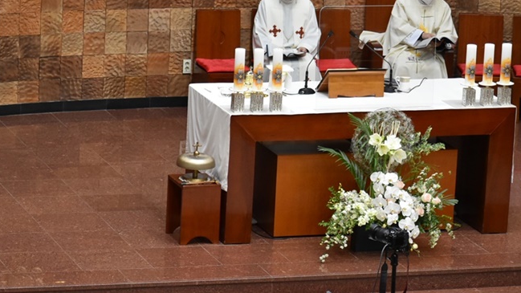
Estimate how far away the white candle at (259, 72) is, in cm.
1947.9
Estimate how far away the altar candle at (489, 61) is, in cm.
1995.6
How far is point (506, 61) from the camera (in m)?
20.359
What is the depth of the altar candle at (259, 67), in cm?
1947.9
